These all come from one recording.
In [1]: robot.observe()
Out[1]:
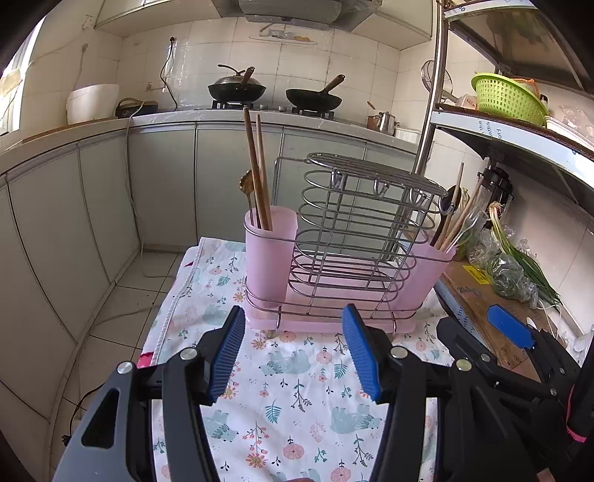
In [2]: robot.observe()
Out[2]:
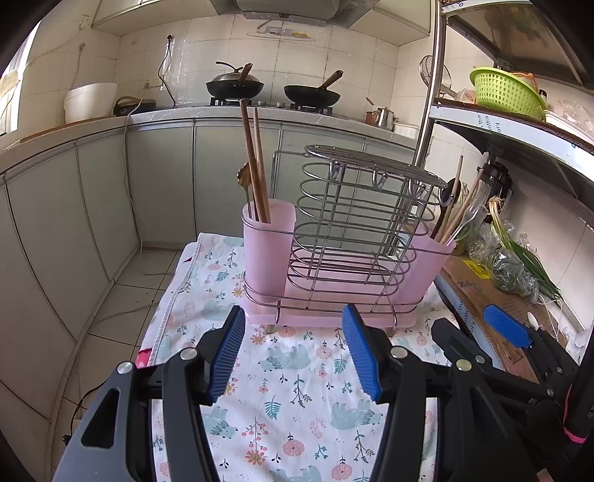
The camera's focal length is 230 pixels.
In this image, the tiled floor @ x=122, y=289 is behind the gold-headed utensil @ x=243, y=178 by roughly 25.0 inches.
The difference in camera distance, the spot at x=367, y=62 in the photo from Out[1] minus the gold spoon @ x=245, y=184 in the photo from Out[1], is 35.0 inches.
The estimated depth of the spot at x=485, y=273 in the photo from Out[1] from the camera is 17.7 inches.
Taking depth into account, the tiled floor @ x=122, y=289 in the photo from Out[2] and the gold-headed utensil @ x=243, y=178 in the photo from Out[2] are 40.8 inches apart.
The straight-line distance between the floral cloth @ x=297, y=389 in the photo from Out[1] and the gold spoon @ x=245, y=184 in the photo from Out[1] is 9.8 inches.
